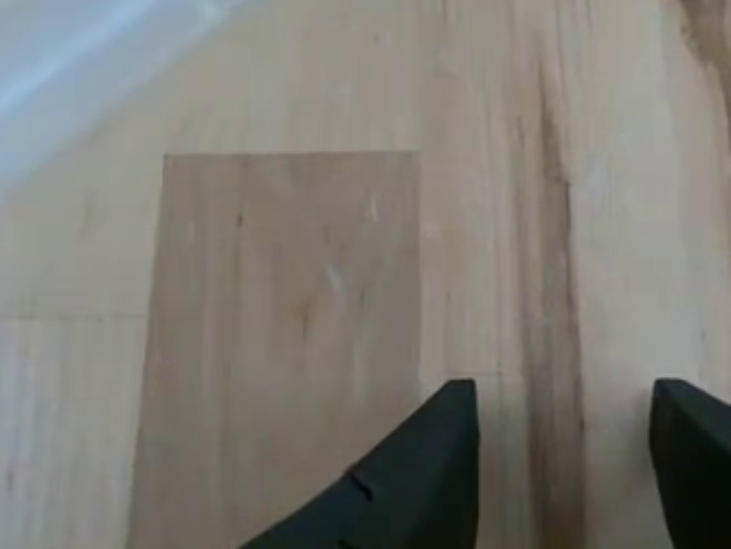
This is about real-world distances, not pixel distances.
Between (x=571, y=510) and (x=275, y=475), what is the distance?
0.149 feet

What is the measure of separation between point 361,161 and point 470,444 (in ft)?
0.183

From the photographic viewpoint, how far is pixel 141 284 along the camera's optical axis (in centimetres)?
12.4

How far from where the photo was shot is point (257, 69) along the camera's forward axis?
0.133m

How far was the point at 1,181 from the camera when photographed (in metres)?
0.134

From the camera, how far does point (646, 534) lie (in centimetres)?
10.1

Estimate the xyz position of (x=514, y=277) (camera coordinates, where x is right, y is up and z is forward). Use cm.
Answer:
(2.4, -0.1, 11.5)

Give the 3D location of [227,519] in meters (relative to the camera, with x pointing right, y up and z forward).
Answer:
(-0.020, -0.037, 0.111)

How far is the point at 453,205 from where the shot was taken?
0.120m

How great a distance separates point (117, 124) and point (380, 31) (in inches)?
1.91

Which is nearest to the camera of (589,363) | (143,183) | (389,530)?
(389,530)

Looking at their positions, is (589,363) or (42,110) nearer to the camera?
(589,363)

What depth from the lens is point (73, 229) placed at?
0.129 meters

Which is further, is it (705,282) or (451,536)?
(705,282)

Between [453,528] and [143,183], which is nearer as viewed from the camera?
[453,528]

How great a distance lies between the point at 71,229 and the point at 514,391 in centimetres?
7.8

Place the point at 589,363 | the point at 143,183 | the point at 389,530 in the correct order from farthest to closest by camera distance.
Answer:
the point at 143,183 > the point at 589,363 > the point at 389,530

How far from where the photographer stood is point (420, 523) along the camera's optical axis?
0.210ft

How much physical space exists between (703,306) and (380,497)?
0.225 ft

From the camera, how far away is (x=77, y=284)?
0.126 m

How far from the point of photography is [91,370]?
12.2cm

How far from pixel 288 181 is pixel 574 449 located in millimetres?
65

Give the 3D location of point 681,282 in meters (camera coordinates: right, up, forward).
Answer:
(0.051, -0.001, 0.110)
